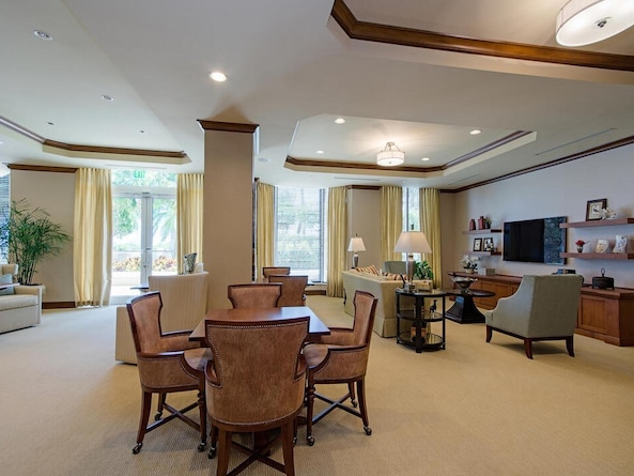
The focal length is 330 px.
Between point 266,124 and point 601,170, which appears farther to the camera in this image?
point 601,170

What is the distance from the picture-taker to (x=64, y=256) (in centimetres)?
666

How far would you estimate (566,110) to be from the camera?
3710 mm

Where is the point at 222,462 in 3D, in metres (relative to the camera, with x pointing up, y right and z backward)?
(-1.17, -0.49, -1.67)

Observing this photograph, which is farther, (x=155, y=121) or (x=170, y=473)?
(x=155, y=121)

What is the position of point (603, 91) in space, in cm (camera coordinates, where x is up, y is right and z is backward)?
(146, 286, -325)

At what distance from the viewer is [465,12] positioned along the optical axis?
8.24 feet

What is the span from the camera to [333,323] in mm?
5445

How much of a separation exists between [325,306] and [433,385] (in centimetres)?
406

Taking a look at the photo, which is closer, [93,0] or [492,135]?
[93,0]

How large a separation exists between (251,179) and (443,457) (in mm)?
3406

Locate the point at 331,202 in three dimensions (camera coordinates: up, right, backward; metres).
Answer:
(0.93, 0.40, -8.64)

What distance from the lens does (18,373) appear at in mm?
3344

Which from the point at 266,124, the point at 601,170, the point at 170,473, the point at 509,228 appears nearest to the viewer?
the point at 170,473

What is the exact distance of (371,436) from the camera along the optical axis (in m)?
2.28

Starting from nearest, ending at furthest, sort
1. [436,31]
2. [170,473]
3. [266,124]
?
[170,473] → [436,31] → [266,124]

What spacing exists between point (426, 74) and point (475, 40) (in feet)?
1.51

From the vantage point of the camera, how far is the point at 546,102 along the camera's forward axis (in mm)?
3483

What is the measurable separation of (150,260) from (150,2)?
20.5ft

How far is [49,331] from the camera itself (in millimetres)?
4915

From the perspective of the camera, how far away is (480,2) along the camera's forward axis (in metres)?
2.40

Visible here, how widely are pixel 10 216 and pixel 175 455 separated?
687 cm

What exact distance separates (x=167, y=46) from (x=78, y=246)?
18.9 ft
